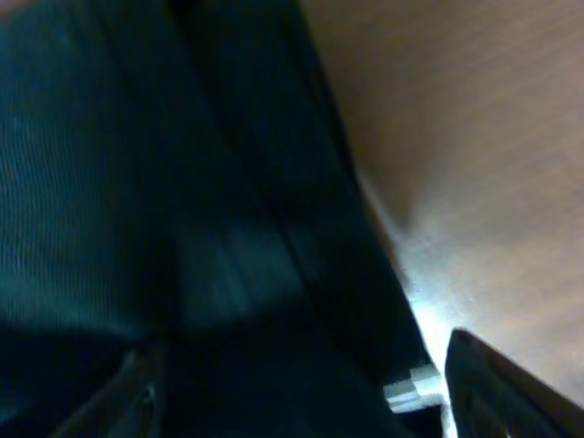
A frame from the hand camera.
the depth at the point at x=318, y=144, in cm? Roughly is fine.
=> 11 centimetres
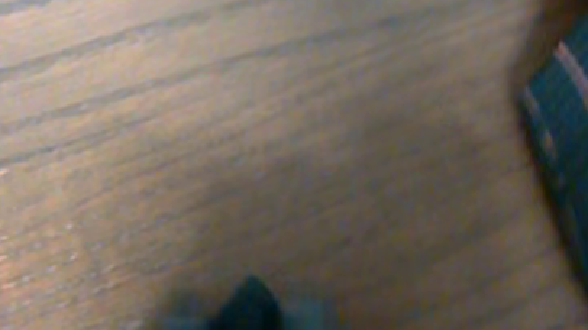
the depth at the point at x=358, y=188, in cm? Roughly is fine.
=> 11 centimetres
